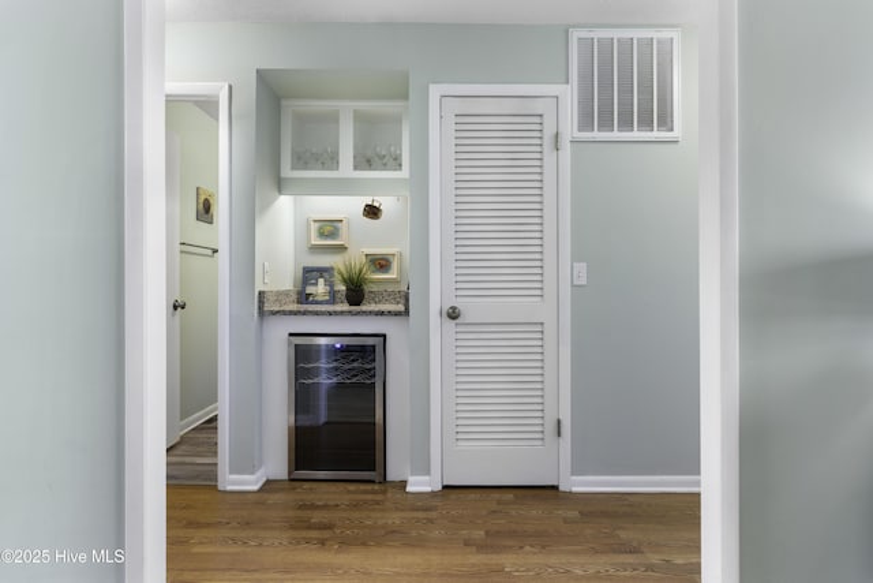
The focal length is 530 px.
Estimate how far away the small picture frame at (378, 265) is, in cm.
362.1
